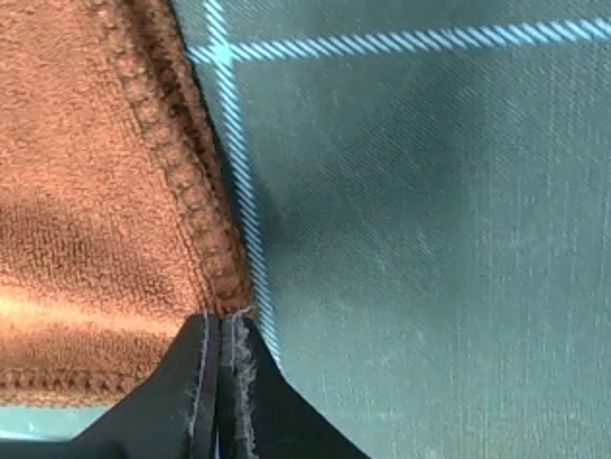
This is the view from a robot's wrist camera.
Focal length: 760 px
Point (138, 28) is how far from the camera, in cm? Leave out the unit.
13.4
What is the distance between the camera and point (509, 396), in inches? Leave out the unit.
6.2
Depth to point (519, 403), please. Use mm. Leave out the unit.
158
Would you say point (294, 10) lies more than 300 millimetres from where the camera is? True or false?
false
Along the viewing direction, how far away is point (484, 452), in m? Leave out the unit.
0.168
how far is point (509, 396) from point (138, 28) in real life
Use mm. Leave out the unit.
103
